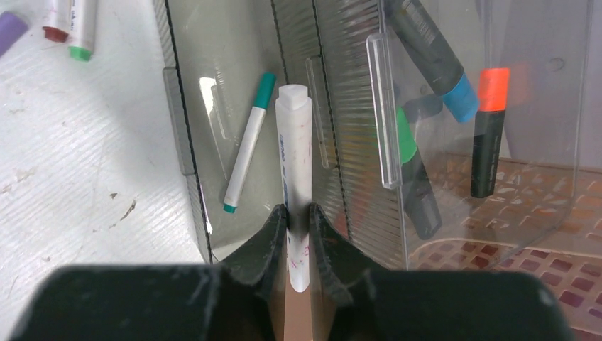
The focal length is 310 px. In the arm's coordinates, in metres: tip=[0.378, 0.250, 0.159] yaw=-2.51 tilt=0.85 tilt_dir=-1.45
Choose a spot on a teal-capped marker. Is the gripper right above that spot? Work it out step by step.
Teal-capped marker: pixel (268, 78)
Where the gripper would land: (223, 171)
Offset right in the image ~ 0.037 m
Offset up in the image ~ 0.079 m
Image right, in the arm's axes = (cos(yaw), sin(yaw)) = (cos(-2.51), sin(-2.51)) = (-0.807, -0.590)
Image up, in the arm's axes = (-sin(yaw), cos(yaw)) = (0.590, -0.807)
Move = offset right * image right + offset up * image up = 0.037 * (-0.807, -0.590) + 0.079 * (0.590, -0.807) = (0.017, -0.086) m
Target = tip + move = (0.378, 0.250) + (0.017, -0.086) = (0.395, 0.164) m
Distance to move = sqrt(0.017**2 + (-0.086)**2) = 0.088 m
Lined up (within 0.02 m)? 0.088 >= 0.02, so no
